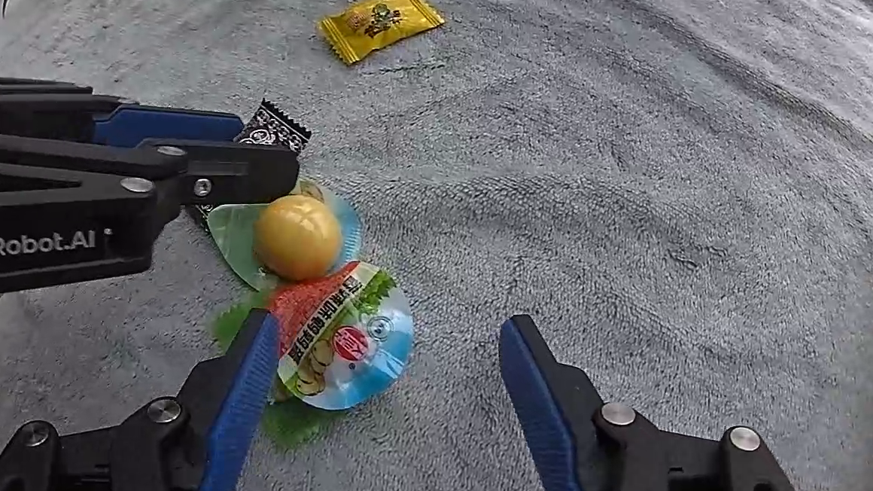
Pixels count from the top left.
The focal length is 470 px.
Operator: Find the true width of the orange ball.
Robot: 2.8 cm
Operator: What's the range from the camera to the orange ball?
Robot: 13.8 cm
